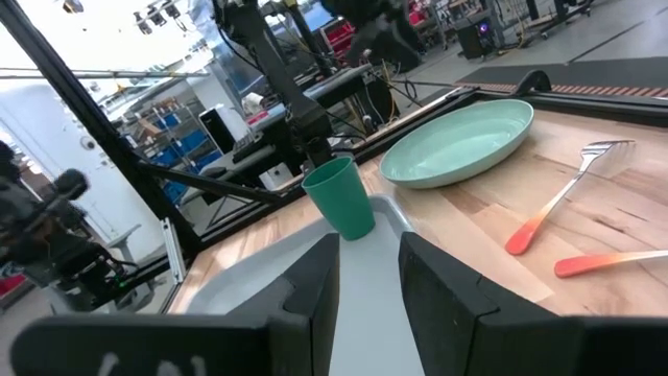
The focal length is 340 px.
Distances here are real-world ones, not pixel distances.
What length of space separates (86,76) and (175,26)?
1376mm

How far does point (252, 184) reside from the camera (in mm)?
1299

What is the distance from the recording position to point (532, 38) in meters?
4.949

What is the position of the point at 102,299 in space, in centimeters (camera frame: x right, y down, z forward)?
(-60.6, 28.2, 86.1)

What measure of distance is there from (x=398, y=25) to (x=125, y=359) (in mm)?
527

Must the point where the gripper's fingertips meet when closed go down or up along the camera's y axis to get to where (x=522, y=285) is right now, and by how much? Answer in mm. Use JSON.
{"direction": "down", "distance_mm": 64}

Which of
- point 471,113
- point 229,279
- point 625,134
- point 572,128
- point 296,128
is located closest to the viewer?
point 625,134

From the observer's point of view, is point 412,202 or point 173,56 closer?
point 412,202

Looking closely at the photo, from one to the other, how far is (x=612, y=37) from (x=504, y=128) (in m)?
4.273

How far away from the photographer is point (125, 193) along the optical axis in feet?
14.040

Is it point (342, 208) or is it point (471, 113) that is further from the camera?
point (471, 113)

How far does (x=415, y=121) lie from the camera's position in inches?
32.45

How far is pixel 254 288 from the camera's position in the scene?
53.2 centimetres

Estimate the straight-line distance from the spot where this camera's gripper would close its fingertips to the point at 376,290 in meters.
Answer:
0.286

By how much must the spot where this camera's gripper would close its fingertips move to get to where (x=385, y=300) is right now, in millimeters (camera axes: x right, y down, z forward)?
(41, 99, 250)

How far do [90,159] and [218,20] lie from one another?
4.388 meters

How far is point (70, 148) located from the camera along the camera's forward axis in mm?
3908

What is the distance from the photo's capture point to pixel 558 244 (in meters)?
0.308

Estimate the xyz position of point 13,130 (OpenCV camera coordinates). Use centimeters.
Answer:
(-339.4, -62.6, 349.8)

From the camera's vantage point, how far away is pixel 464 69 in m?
5.072

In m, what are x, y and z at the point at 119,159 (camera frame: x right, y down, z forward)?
(-0.468, -0.066, 0.719)

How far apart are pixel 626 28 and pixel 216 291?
15.808 ft

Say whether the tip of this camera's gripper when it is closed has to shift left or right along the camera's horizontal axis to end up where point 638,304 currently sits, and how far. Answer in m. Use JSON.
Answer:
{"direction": "right", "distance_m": 0.198}

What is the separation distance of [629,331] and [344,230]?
462mm

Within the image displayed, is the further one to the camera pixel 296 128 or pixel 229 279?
pixel 296 128

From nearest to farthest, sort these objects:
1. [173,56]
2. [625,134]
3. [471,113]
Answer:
[625,134] < [471,113] < [173,56]

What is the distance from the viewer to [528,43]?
16.174 feet
